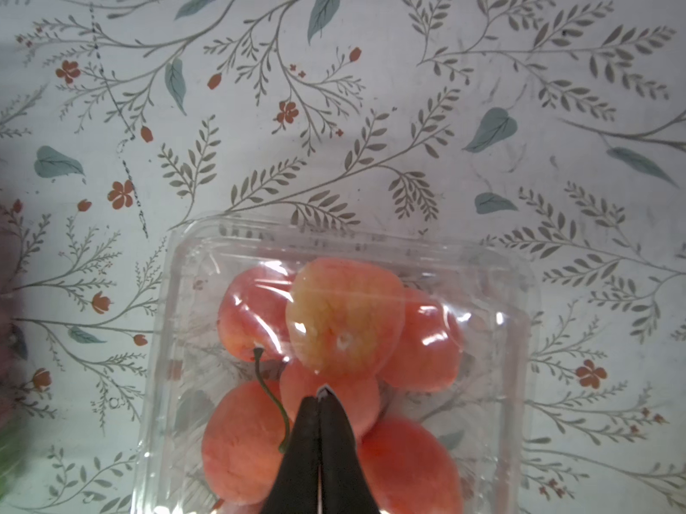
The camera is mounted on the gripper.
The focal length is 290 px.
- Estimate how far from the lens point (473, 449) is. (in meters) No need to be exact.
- 0.16 m
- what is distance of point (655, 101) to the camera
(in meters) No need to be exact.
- 0.18 m
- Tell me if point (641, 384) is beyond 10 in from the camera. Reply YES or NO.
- NO
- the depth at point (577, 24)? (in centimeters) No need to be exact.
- 18 cm
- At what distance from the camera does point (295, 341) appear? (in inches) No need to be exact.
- 4 in
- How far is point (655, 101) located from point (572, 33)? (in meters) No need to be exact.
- 0.06 m
